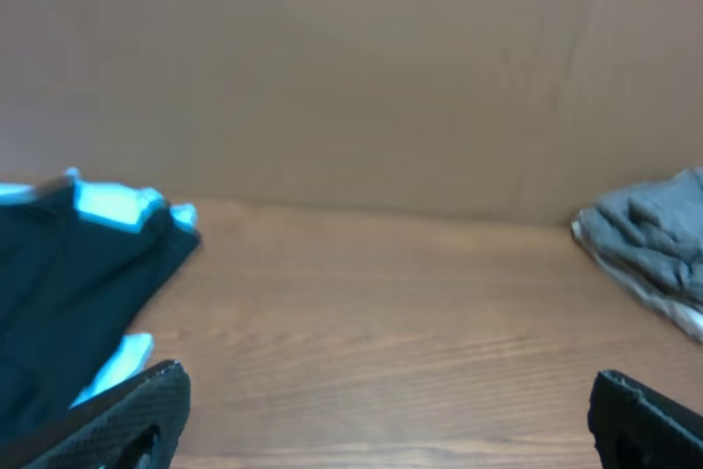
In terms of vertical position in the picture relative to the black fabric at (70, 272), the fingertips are further down.
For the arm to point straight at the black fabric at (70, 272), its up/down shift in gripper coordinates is 0.13 m down.
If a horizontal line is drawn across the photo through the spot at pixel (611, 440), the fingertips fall above it.
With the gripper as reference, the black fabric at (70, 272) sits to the left.
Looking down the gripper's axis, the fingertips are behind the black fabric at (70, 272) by 0.27 m.
